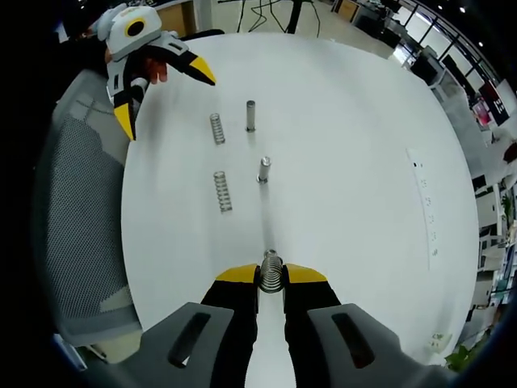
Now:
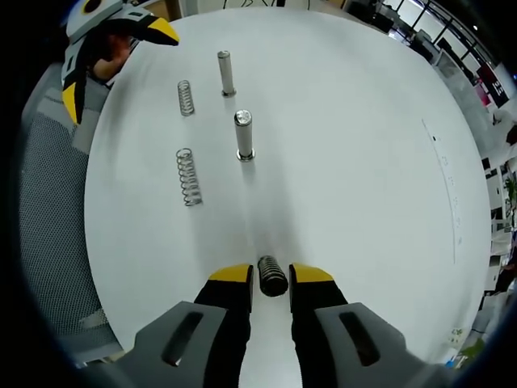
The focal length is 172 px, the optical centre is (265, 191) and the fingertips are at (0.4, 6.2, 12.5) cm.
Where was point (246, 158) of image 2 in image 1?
[263, 181]
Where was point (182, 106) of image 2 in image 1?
[215, 135]
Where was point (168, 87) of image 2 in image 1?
[199, 114]
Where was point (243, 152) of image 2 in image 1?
[261, 176]
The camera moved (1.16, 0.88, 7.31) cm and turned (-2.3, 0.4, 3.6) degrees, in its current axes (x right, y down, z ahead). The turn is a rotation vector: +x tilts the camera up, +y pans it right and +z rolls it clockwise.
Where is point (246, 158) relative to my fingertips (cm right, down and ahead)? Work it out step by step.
Match in image 1: (263, 181)
Lens distortion: too large to triangulate
Depth by eye: about 15.3 cm
Right of the camera = (x - centre x) * depth / focal length = (246 - 265) * 15.3 / 172 = -1.7 cm
Down from the camera = (y - centre y) * depth / focal length = (158 - 191) * 15.3 / 172 = -2.9 cm
Offset = (right, down, depth) - fingertips = (-1.7, -2.9, 15.3) - (0.4, 6.2, 12.5) = (-2.1, -9.1, 2.8) cm
Would the fingertips close on that exact spot? no
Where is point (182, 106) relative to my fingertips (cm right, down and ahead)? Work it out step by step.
Match in image 1: (215, 135)
Lens distortion: too large to triangulate
Depth by eye: about 16.5 cm
Right of the camera: about -9.6 cm
Down from the camera: about -9.9 cm
Offset = (right, down, depth) - fingertips = (-9.6, -9.9, 16.5) - (0.4, 6.2, 12.5) = (-10.0, -16.1, 4.0) cm
Would the fingertips close on that exact spot? no
